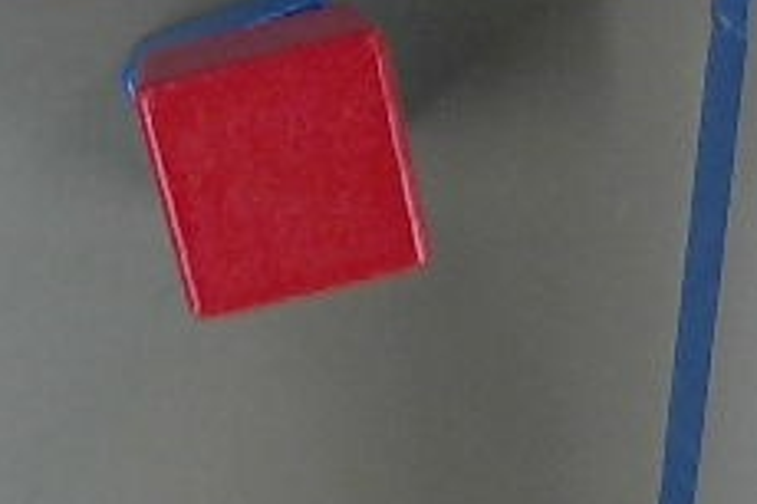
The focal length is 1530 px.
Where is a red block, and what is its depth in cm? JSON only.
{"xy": [271, 120], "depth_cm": 31.6}
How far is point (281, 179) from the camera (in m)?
0.319
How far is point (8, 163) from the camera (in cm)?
39.5
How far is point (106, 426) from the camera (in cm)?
41.2
